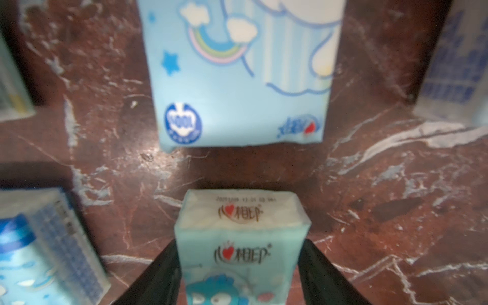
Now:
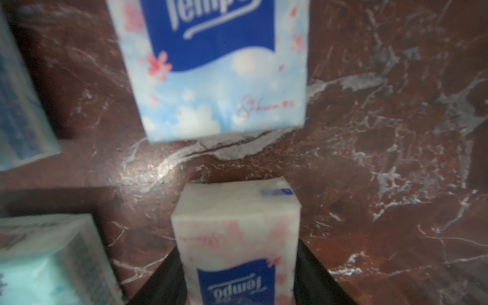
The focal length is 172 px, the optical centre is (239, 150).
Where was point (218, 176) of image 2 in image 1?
[418, 163]
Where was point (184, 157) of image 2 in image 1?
[397, 142]
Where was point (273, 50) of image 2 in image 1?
out of view
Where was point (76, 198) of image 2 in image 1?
[274, 175]
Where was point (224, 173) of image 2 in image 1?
[425, 161]
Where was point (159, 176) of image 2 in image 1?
[363, 159]
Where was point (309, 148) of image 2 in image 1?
out of view
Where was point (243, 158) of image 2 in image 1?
[452, 147]
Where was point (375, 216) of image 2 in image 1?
out of view
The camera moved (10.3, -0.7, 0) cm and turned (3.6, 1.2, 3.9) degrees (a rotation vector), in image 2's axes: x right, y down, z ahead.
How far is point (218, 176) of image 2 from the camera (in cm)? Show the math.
Same point in image 1: (418, 163)
Lens distortion: small
Corrected for the turn = (418, 163) rotated by (-3.6, -1.2, -3.9) degrees = (412, 162)
Disparity in x = 412 - 218 = 194 px
Pixels from centre = 412 - 239 = 173 px
Depth = (focal length * move right - pixels from centre * move ahead) / disparity = (172 * 10.3 - 173 * 0) / 194 = (1771.6 - 0) / 194 = 1771.6 / 194 = 9.1 cm
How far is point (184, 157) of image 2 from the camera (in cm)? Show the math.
Same point in image 1: (397, 142)
Lens distortion: small
Corrected for the turn = (397, 142) rotated by (-3.6, -1.2, -3.9) degrees = (390, 142)
Disparity in x = 390 - 184 = 206 px
Pixels from centre = 390 - 239 = 151 px
Depth = (focal length * move right - pixels from centre * move ahead) / disparity = (172 * 10.3 - 151 * 0) / 206 = (1771.6 - 0) / 206 = 1771.6 / 206 = 8.6 cm
